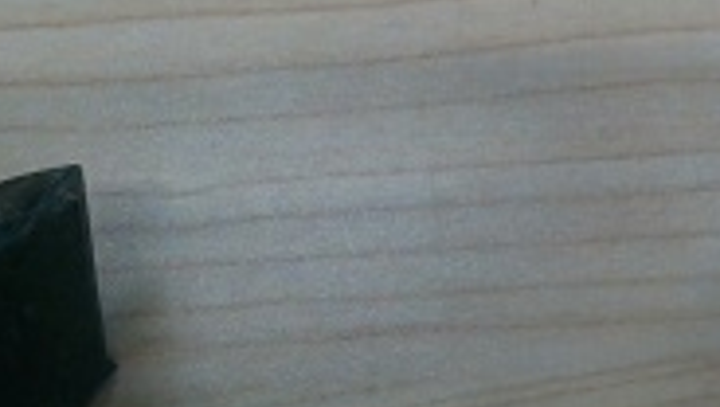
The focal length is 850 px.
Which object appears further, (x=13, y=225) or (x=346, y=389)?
(x=346, y=389)

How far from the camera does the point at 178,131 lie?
11.0cm

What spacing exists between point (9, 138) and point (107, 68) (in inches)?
0.59

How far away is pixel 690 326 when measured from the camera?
95mm

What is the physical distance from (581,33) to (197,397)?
67 millimetres

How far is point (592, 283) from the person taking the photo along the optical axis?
9.8 cm

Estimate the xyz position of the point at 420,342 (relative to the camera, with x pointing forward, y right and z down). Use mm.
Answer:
(97, 7, 16)

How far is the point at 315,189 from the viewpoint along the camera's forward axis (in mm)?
105

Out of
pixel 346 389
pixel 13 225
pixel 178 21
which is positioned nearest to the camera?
pixel 13 225

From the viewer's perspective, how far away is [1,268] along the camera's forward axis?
7.1 centimetres

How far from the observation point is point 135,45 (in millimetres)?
115

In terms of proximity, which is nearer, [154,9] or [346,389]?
[346,389]

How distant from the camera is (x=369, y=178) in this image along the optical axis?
0.105 meters

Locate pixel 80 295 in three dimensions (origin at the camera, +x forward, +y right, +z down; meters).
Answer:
(0.081, -0.026, 0.008)

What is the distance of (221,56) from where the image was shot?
11.3 centimetres

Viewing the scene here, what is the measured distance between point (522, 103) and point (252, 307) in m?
0.042

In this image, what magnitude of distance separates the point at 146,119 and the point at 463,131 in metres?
0.040

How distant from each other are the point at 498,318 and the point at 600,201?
20mm

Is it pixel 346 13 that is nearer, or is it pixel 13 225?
pixel 13 225

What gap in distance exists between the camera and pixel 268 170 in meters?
0.107

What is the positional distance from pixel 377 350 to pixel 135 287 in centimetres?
2.9

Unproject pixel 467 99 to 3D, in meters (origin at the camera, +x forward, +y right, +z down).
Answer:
(0.108, 0.014, -0.013)

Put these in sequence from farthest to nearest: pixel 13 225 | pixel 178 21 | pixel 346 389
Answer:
pixel 178 21 → pixel 346 389 → pixel 13 225
